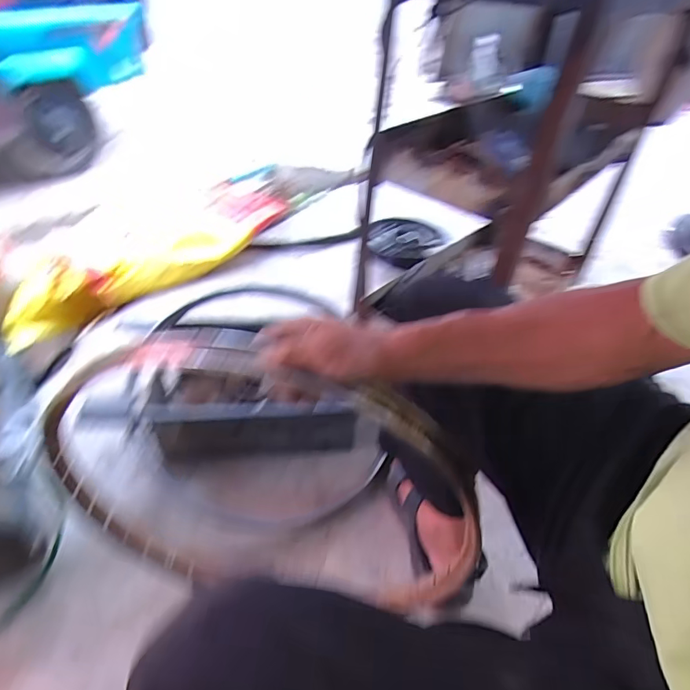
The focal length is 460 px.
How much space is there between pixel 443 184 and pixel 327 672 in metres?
0.705

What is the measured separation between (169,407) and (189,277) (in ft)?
2.326

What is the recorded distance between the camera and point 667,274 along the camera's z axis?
14.54 inches

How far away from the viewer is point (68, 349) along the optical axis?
3.955 ft

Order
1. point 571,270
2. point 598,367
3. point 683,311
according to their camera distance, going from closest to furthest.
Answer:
point 683,311 < point 598,367 < point 571,270

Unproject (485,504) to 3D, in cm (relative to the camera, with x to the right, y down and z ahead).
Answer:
(27.4, 31.0, 89.7)

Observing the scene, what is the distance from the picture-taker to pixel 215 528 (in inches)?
30.07

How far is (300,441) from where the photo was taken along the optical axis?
886 millimetres

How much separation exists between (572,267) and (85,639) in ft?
4.830

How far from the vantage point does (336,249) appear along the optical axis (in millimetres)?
1535

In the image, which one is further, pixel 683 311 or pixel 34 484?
pixel 34 484

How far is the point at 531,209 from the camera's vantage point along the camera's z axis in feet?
2.393

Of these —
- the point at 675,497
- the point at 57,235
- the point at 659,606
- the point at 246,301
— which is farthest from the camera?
the point at 57,235

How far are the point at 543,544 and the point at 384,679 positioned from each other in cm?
30.2

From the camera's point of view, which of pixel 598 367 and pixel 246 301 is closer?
pixel 598 367

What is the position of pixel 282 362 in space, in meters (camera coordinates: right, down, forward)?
(-0.054, 0.015, 0.395)

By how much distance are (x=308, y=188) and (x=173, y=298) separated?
1.132 metres

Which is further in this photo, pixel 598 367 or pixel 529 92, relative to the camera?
pixel 529 92

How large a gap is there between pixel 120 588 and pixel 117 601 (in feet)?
0.059

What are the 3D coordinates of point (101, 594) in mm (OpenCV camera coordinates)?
(-382, 391, 725)

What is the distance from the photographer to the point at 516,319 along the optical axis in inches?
16.41

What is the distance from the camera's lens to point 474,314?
0.421 m

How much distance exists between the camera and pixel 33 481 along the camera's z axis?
2.368 ft
